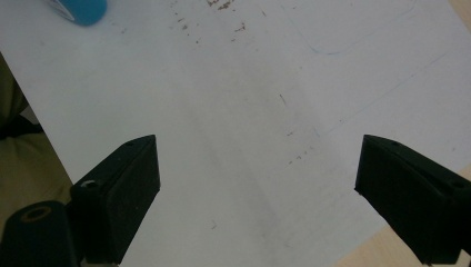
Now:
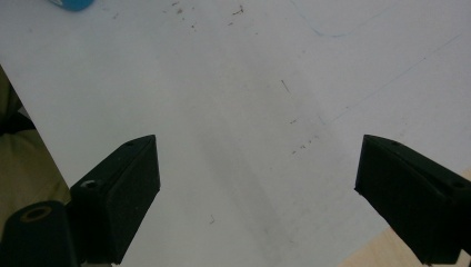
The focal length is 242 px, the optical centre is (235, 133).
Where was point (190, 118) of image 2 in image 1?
[194, 129]
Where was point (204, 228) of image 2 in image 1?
[207, 233]
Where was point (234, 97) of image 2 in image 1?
[236, 110]
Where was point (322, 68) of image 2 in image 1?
[318, 83]
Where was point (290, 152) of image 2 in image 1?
[287, 163]
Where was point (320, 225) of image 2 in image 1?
[314, 230]
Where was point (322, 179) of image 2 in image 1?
[316, 188]
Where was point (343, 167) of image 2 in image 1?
[336, 176]
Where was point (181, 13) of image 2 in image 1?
[186, 29]
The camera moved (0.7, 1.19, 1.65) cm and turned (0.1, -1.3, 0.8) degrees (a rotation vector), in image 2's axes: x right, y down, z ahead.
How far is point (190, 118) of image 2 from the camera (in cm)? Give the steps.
Match in image 1: (194, 129)
Lens distortion: small
Corrected for the turn = (194, 129) rotated by (-0.1, 1.3, -0.8) degrees = (200, 130)
Disparity in y = 130 − 118 = 12 px
Pixels from centre = 130 − 133 = -3 px
Depth = (focal length × move down − pixels from centre × move ahead) ÷ disparity = (242 × 1.19 − (-3) × 1.65) ÷ 12 = (287.98 − (-4.95)) ÷ 12 = 292.93 ÷ 12 = 24.4 cm
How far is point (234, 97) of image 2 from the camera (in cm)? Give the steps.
Match in image 1: (236, 110)
Lens distortion: small
Corrected for the turn = (236, 110) rotated by (-0.1, 1.3, -0.8) degrees = (241, 110)
Disparity in y = 110 − 97 = 13 px
Pixels from centre = 110 − 133 = -23 px
Depth = (focal length × move down − pixels from centre × move ahead) ÷ disparity = (242 × 1.19 − (-23) × 1.65) ÷ 13 = (287.98 − (-37.95)) ÷ 13 = 325.93 ÷ 13 = 25.1 cm
